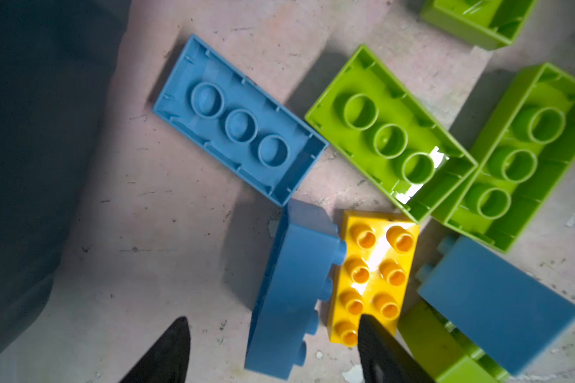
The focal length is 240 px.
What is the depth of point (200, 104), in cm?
9.7
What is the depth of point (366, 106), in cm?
9.6
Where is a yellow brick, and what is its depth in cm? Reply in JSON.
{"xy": [372, 276], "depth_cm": 11.4}
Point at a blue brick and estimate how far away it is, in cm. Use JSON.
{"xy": [292, 299], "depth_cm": 9.5}
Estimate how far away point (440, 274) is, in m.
0.11
